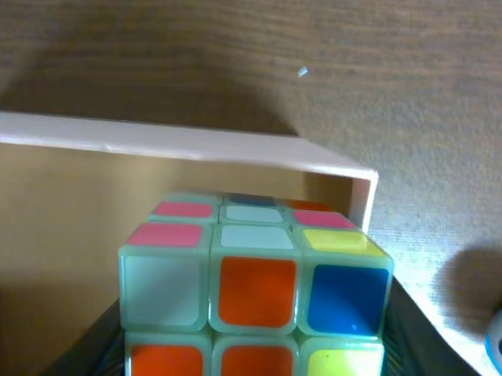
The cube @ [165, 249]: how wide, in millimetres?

Roughly 19 mm.

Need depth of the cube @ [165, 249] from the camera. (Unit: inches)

The depth is 2.9 in.

